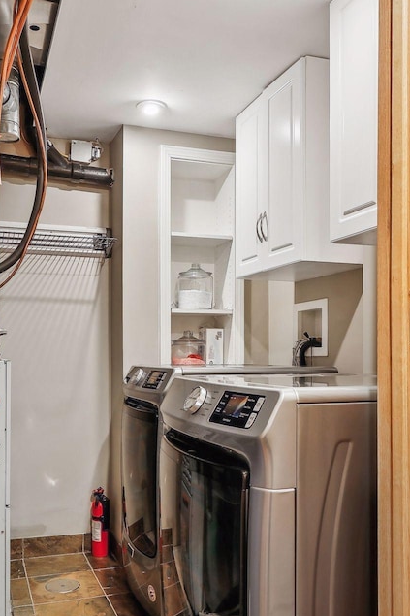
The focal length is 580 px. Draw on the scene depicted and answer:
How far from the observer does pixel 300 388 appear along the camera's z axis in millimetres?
1308

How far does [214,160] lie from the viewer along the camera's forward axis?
11.3 ft

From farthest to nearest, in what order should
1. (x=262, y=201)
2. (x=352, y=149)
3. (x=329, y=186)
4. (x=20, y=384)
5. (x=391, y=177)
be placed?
(x=20, y=384) > (x=262, y=201) > (x=329, y=186) > (x=352, y=149) > (x=391, y=177)

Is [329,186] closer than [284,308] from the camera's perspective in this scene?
Yes

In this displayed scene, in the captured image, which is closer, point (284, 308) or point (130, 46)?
point (130, 46)

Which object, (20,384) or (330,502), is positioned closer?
(330,502)

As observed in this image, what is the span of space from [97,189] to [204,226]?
686 millimetres

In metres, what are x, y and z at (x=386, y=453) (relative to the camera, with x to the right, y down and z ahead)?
(0.35, 0.28, 1.11)

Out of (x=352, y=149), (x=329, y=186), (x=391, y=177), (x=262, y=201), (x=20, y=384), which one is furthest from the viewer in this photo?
(x=20, y=384)

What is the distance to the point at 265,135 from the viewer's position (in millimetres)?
2756

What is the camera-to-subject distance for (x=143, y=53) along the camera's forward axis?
2534mm

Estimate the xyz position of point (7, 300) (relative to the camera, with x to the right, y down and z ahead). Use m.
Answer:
(-1.14, -0.04, 3.29)

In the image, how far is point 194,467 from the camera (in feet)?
4.95

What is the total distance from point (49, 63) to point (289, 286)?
1570 millimetres

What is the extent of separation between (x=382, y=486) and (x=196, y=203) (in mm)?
2753

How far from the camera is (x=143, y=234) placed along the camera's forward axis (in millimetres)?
3280

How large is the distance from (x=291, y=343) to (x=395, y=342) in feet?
6.47

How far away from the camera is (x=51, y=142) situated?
11.3ft

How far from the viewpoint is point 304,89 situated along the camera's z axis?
247 centimetres

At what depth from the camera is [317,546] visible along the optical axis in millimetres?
1254

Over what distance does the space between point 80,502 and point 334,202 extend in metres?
2.32

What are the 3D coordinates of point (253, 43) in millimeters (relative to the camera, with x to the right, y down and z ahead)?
(191, -1061, 2441)

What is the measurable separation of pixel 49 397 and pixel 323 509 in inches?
94.2
